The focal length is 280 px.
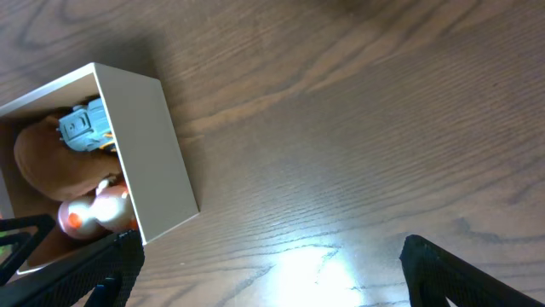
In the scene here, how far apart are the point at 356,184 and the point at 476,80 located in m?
0.16

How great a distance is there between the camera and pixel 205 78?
348 millimetres

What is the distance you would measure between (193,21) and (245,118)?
14.1 centimetres

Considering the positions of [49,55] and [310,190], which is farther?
[49,55]

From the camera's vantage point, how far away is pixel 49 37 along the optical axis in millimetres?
406

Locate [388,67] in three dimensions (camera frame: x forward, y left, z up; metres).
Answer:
(0.293, -0.126, 0.090)

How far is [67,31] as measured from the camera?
0.40 m

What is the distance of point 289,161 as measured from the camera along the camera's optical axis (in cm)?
32.7

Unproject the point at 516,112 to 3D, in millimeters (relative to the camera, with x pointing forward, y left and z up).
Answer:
(265, -239, 38)

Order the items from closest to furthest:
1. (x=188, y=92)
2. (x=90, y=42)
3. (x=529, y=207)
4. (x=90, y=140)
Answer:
(x=529, y=207)
(x=90, y=140)
(x=188, y=92)
(x=90, y=42)

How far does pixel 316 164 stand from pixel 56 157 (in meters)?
0.30

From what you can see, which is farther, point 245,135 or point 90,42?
point 90,42

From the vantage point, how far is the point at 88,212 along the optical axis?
13.73 inches

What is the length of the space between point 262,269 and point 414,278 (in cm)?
28.4

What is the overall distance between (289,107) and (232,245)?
188 mm

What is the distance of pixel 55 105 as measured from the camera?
33.1 centimetres

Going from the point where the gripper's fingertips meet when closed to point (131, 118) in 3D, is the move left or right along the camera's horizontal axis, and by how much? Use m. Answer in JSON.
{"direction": "left", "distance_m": 0.145}

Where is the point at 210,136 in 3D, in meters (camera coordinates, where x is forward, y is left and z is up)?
(0.351, 0.075, 0.021)

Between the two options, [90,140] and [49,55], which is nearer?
[90,140]

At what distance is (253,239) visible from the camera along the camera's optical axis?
345 millimetres

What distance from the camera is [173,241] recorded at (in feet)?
1.24

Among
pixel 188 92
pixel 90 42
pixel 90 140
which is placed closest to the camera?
pixel 90 140

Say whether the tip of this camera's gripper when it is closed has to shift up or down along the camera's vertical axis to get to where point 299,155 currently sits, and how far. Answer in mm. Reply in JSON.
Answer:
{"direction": "up", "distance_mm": 31}

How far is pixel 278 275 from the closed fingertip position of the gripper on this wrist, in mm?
271

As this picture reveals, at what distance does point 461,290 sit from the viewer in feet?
0.22

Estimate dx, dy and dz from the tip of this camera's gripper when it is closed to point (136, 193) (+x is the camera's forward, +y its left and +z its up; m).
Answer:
(0.171, 0.129, -0.004)

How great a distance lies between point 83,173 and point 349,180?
317 millimetres
